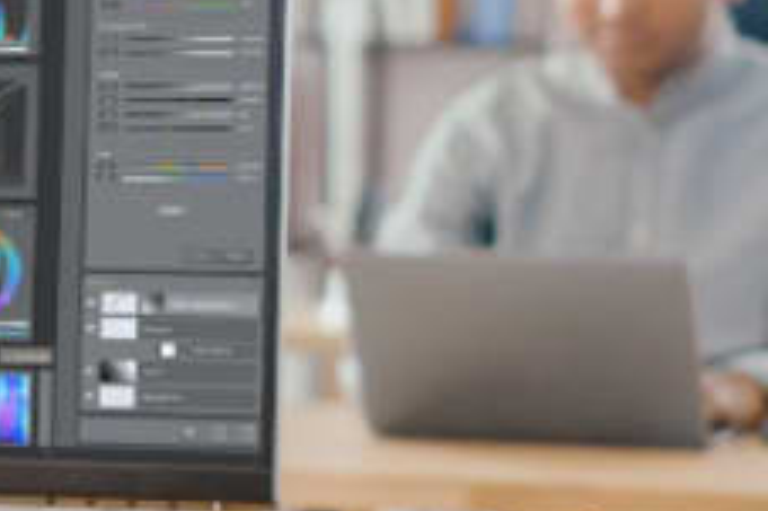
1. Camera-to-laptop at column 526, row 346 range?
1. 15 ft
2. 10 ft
2
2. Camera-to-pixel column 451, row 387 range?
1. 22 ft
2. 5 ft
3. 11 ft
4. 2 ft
3
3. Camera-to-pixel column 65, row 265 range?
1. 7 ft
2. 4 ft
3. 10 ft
1
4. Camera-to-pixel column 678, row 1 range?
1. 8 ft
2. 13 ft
2
